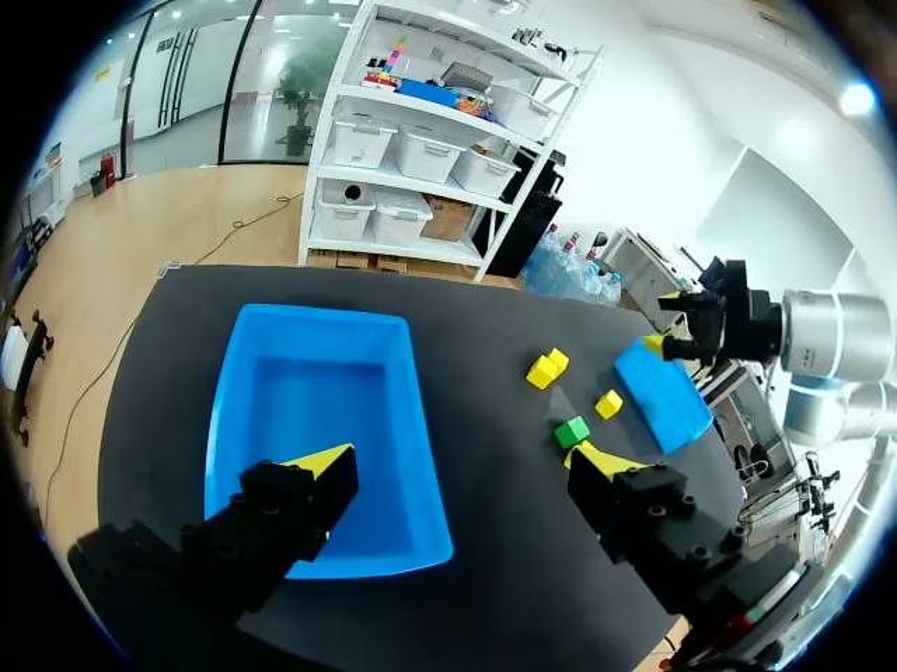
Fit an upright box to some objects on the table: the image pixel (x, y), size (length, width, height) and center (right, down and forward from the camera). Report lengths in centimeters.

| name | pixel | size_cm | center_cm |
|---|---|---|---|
| green cube | [572, 431] | [3.4, 2.9, 3.0] | [15.8, 12.8, 34.8] |

